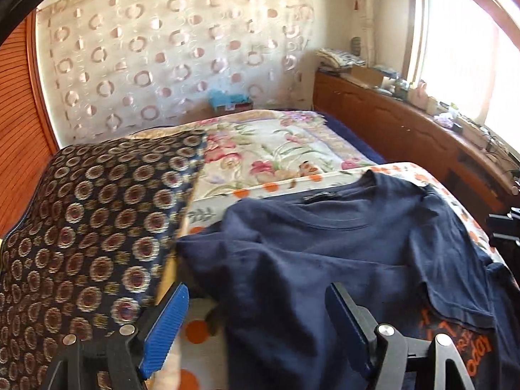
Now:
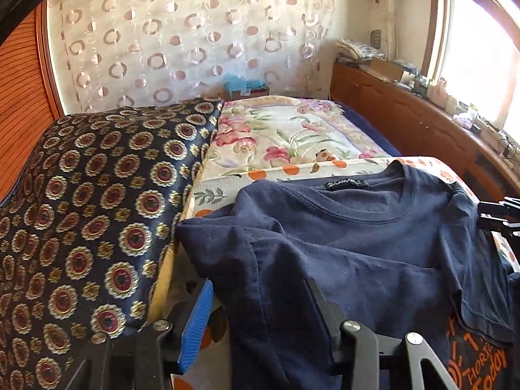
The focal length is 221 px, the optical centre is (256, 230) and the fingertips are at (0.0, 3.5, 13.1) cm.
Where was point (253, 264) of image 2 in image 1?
[239, 269]
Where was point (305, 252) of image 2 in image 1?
[283, 258]
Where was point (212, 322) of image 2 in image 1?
[211, 319]
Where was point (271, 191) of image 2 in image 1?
[253, 209]
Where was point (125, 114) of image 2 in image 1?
[125, 147]
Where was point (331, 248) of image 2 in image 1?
[306, 254]
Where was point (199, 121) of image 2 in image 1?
[189, 153]
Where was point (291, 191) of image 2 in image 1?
[271, 207]
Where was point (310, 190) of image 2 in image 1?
[288, 205]
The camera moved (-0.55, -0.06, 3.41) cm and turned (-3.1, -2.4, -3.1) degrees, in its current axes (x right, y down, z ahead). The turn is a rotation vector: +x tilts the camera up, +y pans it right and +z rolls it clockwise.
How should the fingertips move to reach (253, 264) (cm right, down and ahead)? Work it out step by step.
Same point in image 1: (239, 269)
Lens distortion: small
With the camera's turn undone = (239, 269) rotated by (3.1, 2.4, 3.1) degrees = (247, 256)
Disparity in y = 256 - 264 = -8 px, too small to triangulate
Depth ≈ 12.6 cm
Right of the camera = (x - centre x) × depth / focal length = (253 - 256) × 12.6 / 221 = -0.2 cm
Down from the camera = (y - centre y) × depth / focal length = (264 - 230) × 12.6 / 221 = 1.9 cm
Offset = (right, down, depth) - fingertips = (-0.2, 1.9, 12.6) - (0.0, 3.5, 13.1) = (-0.2, -1.6, -0.5) cm
Between the fingers? maybe
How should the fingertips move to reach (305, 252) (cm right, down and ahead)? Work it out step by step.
Same point in image 1: (283, 258)
Lens distortion: too large to triangulate
Depth ≈ 15.8 cm
Right of the camera = (x - centre x) × depth / focal length = (305 - 256) × 15.8 / 221 = 3.5 cm
Down from the camera = (y - centre y) × depth / focal length = (252 - 230) × 15.8 / 221 = 1.6 cm
Offset = (right, down, depth) - fingertips = (3.5, 1.6, 15.8) - (0.0, 3.5, 13.1) = (3.5, -1.9, 2.7) cm
Between the fingers? no
